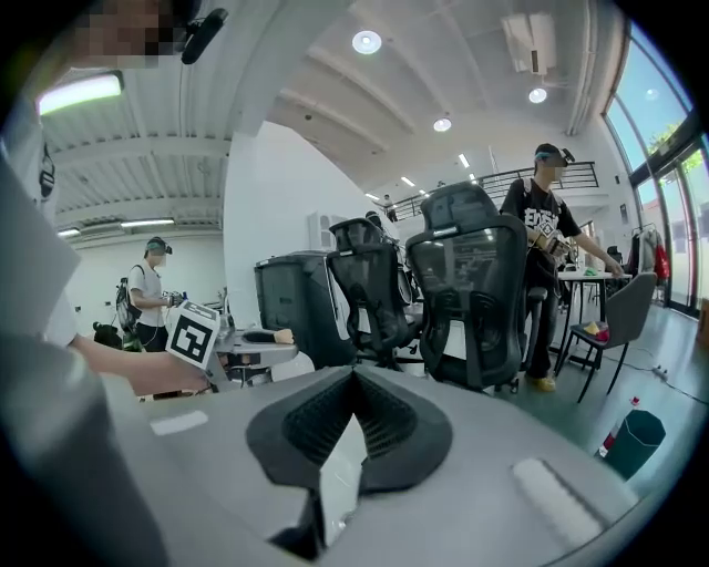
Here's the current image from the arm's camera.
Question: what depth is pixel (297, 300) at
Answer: 1.14 metres.

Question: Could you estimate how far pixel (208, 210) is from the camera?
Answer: 2.56 metres.

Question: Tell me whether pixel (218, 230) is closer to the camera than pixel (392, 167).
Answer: Yes.

